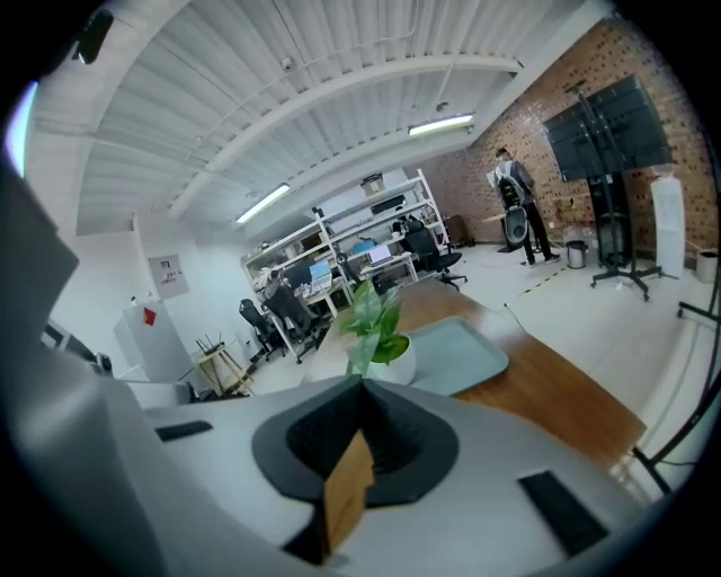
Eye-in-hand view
- camera to the surface at column 430, row 310 distance pls
Tell me briefly.
- Depth: 0.58 metres.
- Which has more distance from the camera: the surface at column 337, row 219 or the surface at column 272, row 175? Tell me briefly.
- The surface at column 337, row 219 is the more distant one.
- Identify whichever of the surface at column 223, row 259 and the surface at column 465, row 178 lies farther from the camera. Tell me briefly.
- I think the surface at column 465, row 178.
- Where along the depth axis is the surface at column 284, row 360, counting from the camera? Tell me briefly.
- Around 2.43 metres.
- What's the straight distance from the surface at column 272, row 175 over to the surface at column 318, row 183? Tell me briefly.
- Looks like 1.00 metres.
- Looking at this photo, what's the depth of the surface at column 318, row 183? Tell me briefly.
- Somewhere near 3.18 metres.
